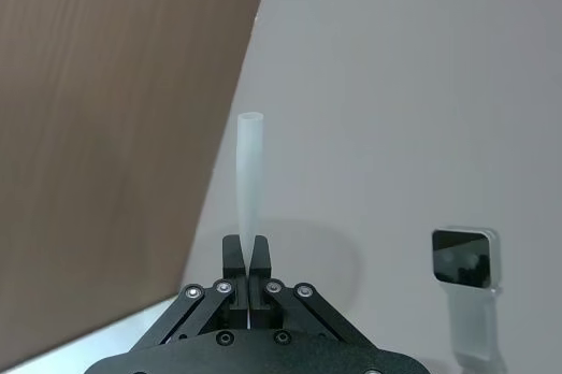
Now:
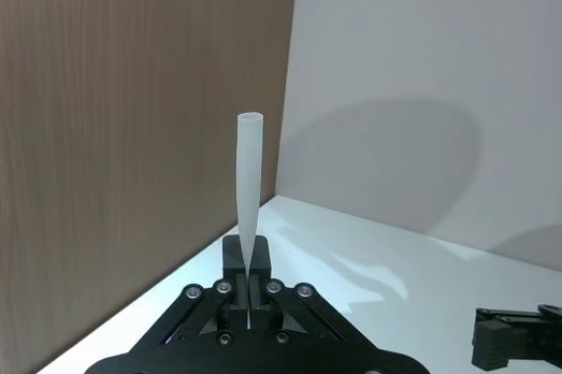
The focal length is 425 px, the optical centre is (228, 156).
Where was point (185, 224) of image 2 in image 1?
[80, 302]
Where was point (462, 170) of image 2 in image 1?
[347, 294]
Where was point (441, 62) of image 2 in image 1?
[337, 196]
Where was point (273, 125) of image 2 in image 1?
[188, 225]
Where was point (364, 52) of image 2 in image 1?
[277, 175]
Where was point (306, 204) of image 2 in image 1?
hidden
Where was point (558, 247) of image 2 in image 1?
out of view
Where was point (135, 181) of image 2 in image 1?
[40, 249]
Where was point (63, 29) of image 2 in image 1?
[10, 104]
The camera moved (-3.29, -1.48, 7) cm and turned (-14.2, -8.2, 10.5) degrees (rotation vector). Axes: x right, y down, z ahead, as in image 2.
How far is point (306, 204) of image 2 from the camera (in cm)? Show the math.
Match in image 1: hidden, so can't triangulate
Depth ~ 82.8 cm
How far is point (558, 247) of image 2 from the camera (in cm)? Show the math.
Match in image 1: out of view, so can't triangulate
Depth ~ 64.8 cm
